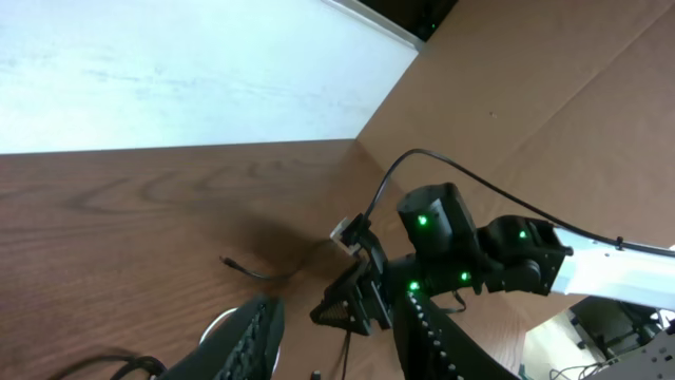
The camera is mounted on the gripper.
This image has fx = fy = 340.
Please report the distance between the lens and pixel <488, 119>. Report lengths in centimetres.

Approximately 98.8 centimetres

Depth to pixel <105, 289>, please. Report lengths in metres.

Approximately 0.413 metres

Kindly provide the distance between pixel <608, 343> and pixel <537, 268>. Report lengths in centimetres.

Approximately 398.2 centimetres

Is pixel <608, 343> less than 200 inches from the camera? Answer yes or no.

Yes

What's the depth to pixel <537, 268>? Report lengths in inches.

Approximately 13.7 inches

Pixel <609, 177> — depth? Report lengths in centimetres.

Approximately 85.6 centimetres

